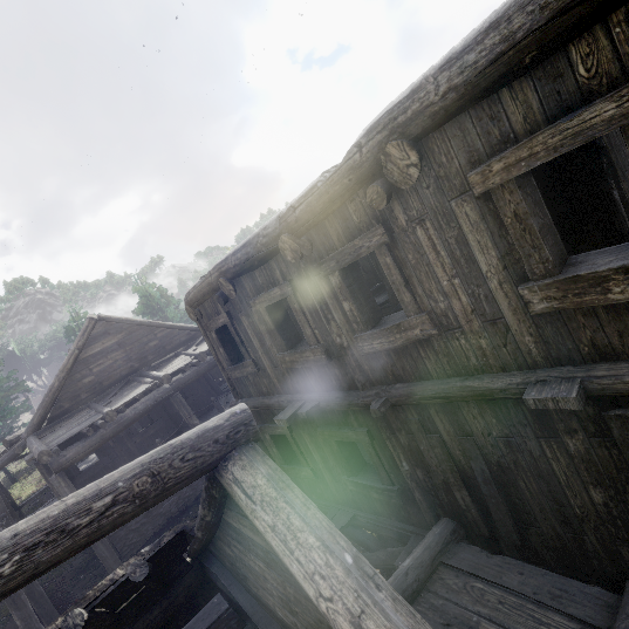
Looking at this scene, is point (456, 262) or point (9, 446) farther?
point (9, 446)

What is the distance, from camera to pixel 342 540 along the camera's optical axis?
2.85 metres

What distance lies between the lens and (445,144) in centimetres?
342

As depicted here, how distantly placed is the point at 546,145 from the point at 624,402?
2303 millimetres

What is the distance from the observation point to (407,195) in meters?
3.87

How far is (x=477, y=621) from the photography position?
12.7 feet

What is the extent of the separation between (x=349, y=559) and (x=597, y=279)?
288 centimetres

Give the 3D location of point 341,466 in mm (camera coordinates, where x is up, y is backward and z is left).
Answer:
(-2985, -7205, -526)

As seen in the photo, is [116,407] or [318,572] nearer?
[318,572]

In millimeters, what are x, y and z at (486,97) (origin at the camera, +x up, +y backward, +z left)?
(1717, -3071, -1369)

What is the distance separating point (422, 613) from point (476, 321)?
11.2 feet

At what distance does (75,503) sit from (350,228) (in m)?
3.86

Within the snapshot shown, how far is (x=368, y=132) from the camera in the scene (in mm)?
3879

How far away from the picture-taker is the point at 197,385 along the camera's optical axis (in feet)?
58.1

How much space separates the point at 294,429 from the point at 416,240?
5258mm

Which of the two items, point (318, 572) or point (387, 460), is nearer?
point (318, 572)

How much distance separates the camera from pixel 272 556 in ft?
11.9

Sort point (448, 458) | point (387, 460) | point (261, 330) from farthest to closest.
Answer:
point (261, 330)
point (387, 460)
point (448, 458)

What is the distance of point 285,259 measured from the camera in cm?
578

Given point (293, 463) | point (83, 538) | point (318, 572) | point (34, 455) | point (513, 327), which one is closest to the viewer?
point (318, 572)

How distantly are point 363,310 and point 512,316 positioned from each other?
6.27 ft

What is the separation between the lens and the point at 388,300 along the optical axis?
427 inches

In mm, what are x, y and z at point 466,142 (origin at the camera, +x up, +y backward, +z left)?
(1471, -3295, -1306)
